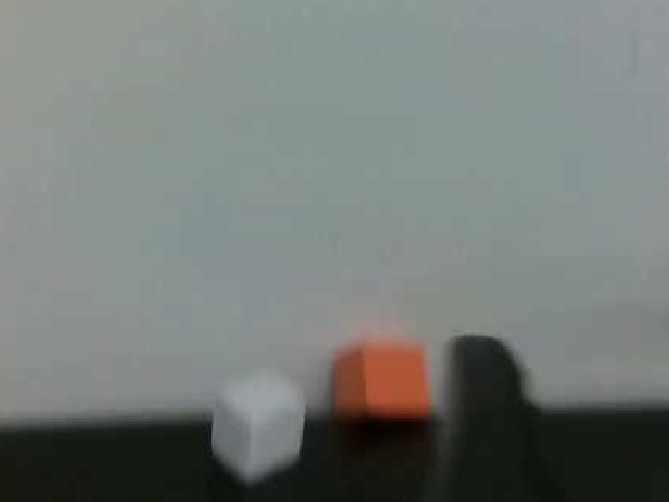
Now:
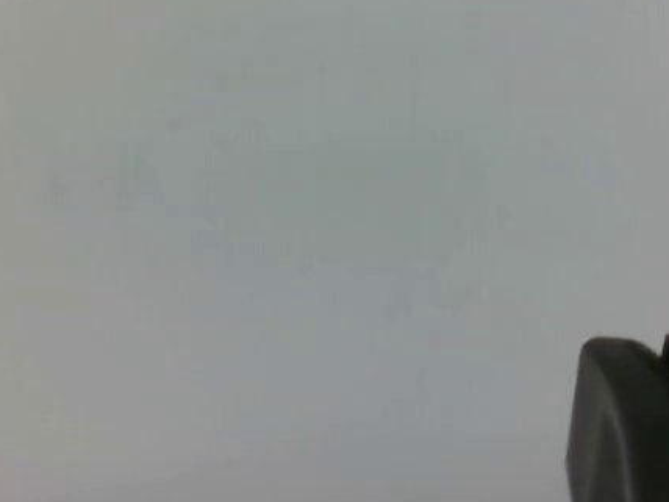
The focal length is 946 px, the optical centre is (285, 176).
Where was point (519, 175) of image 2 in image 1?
out of view
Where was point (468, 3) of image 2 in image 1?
out of view
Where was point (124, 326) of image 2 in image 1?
out of view
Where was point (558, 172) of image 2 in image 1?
out of view
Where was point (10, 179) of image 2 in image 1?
out of view
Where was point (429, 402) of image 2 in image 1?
out of view
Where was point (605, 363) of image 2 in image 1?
on the gripper
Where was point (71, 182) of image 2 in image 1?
out of view
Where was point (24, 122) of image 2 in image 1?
out of view
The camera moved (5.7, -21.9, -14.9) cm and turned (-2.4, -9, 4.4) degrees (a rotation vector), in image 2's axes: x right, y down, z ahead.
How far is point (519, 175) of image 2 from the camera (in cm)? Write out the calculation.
Same point in image 1: out of view, so can't triangulate
Depth by eye ≈ 33.4 cm
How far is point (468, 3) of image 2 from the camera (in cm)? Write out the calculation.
Same point in image 1: out of view, so can't triangulate
Depth by eye ≈ 31.9 cm
